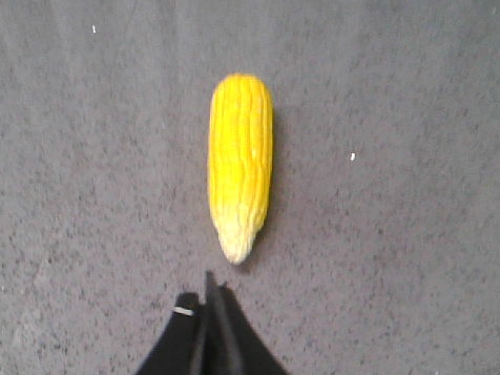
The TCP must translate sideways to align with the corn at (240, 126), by 2.6 centimeters to the right.
